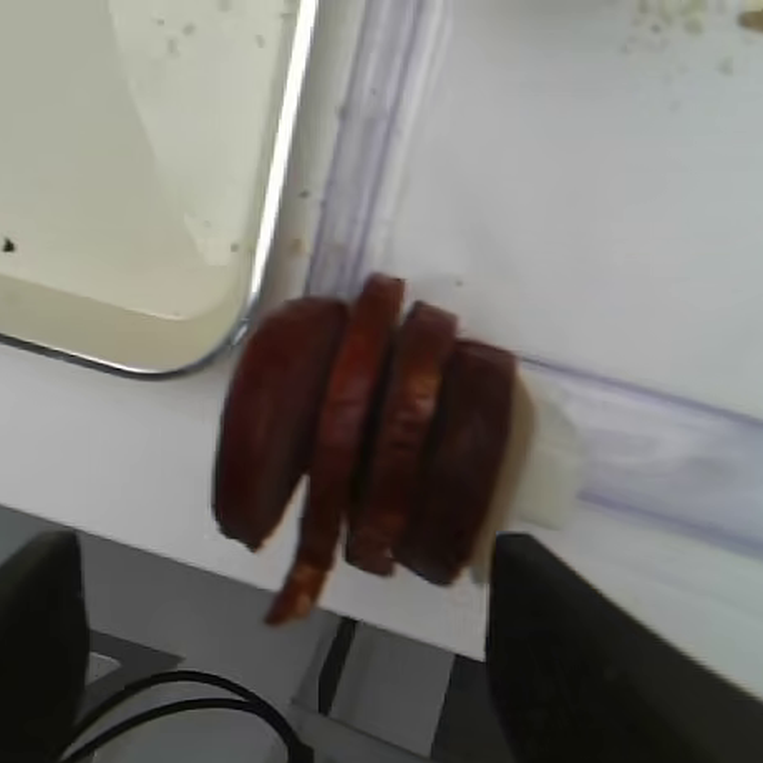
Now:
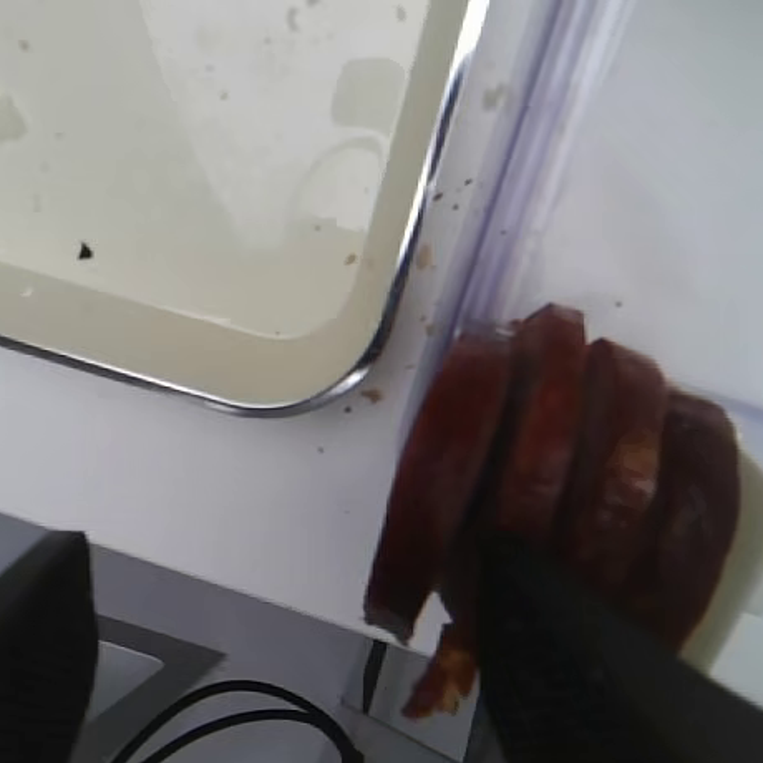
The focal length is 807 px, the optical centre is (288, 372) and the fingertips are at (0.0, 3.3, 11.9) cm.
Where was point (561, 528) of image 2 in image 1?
[369, 445]
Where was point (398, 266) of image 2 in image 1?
[265, 248]
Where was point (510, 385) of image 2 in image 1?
[334, 334]
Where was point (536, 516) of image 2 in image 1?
[342, 432]
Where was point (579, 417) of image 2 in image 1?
[383, 355]
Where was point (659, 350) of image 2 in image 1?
[493, 323]
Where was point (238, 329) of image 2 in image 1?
[142, 311]
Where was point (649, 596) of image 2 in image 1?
[441, 501]
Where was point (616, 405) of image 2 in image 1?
[412, 346]
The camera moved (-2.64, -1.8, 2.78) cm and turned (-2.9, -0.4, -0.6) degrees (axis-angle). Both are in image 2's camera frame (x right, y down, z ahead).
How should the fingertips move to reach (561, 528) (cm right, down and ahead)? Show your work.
Match in image 1: (369, 445)
Lens distortion: small
With the camera's turn undone = (369, 445) rotated by (2.9, 0.4, 0.6) degrees = (374, 405)
Shift in x = 374 - 561 = -187 px
Pixels from centre = 374 - 288 = 86 px
Depth = (focal length × move right - pixels from centre × move ahead) / shift = (807 × (-2.64) - 86 × 2.78) / (-187) = (-2130.48 - 239.08) / (-187) = -2369.56 / (-187) = 12.7 cm
Right of the camera = (x - centre x) × depth / focal length = (561 - 288) × 12.7 / 807 = 4.3 cm
Down from the camera = (y - centre y) × depth / focal length = (528 - 372) × 12.7 / 807 = 2.5 cm
Offset = (right, down, depth) - fingertips = (4.3, 2.5, 12.7) - (0.0, 3.3, 11.9) = (4.3, -0.8, 0.8) cm
Would the fingertips close on that exact spot? maybe
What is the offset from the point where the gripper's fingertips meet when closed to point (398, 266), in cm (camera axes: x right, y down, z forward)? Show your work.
Match in image 1: (265, 248)
Lens distortion: small
With the camera's turn undone = (265, 248) rotated by (2.9, 0.4, 0.6) degrees = (272, 206)
Shift in x = 272 - 398 = -126 px
Pixels from centre = 272 - 288 = -16 px
Depth = (focal length × move right - pixels from centre × move ahead) / shift = (807 × (-2.64) - (-16) × 2.78) / (-126) = (-2130.48 - (-44.48)) / (-126) = -2086 / (-126) = 16.6 cm
Right of the camera = (x - centre x) × depth / focal length = (398 - 288) × 16.6 / 807 = 2.3 cm
Down from the camera = (y - centre y) × depth / focal length = (266 - 372) × 16.6 / 807 = -2.2 cm
Offset = (right, down, depth) - fingertips = (2.3, -2.2, 16.6) - (0.0, 3.3, 11.9) = (2.3, -5.5, 4.7) cm
Would the fingertips close on that exact spot? no
